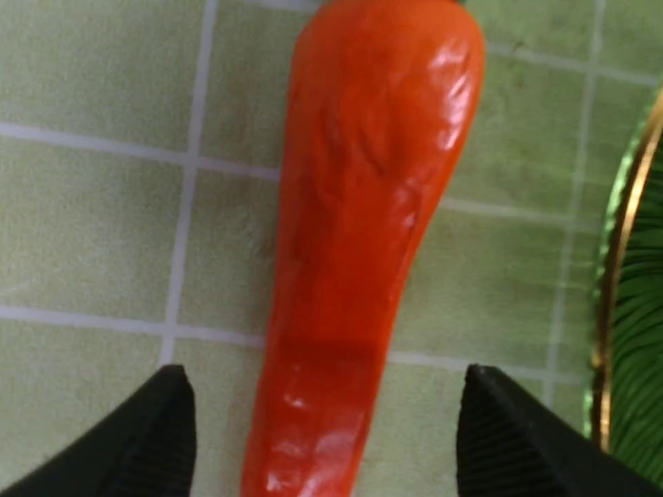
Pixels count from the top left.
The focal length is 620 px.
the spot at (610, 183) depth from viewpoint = 15.9 centimetres
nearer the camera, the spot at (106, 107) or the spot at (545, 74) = The spot at (106, 107)
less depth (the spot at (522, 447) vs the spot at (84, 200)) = The spot at (522, 447)
